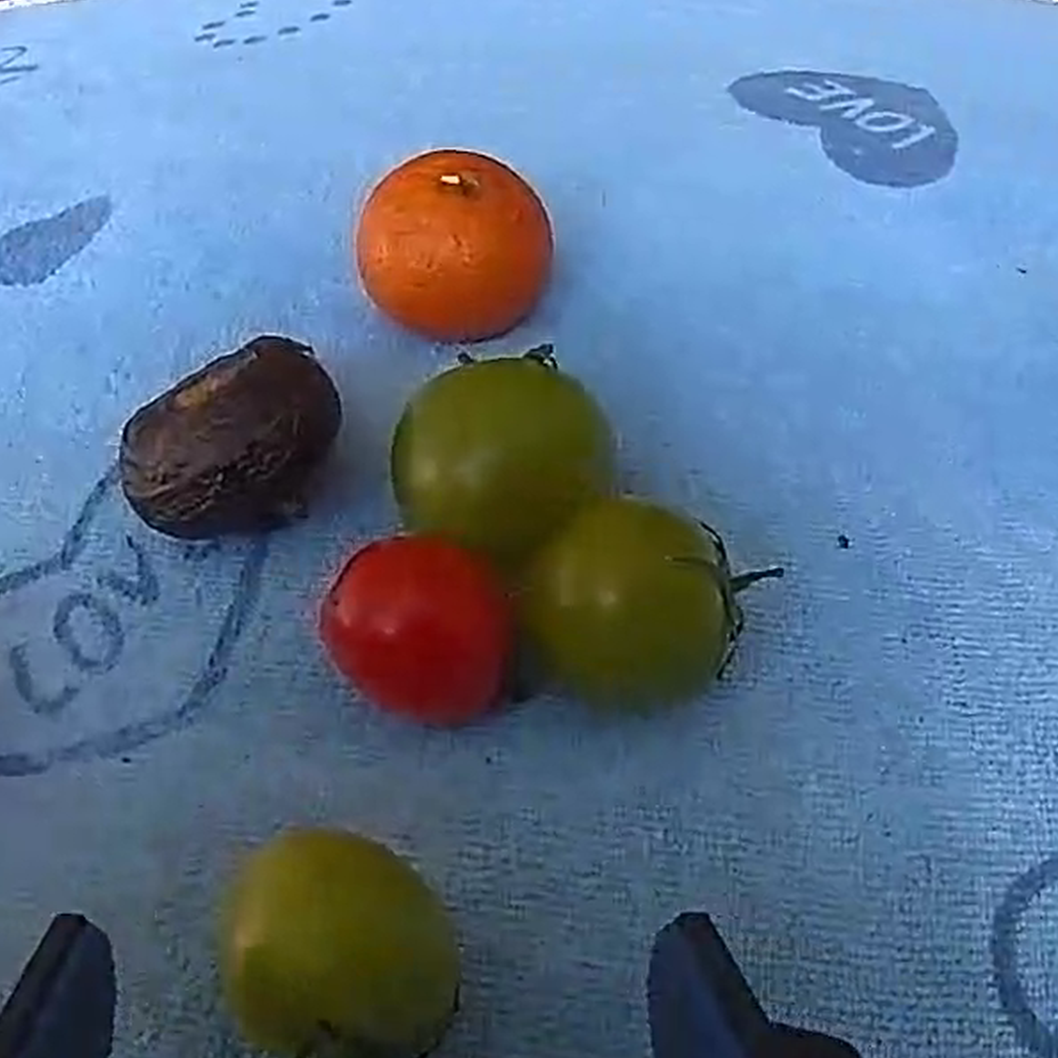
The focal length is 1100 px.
### Tell me how wide the red tomato at (419, 615) is. Report lengths in mm. Roughly is fine. Number only.
27

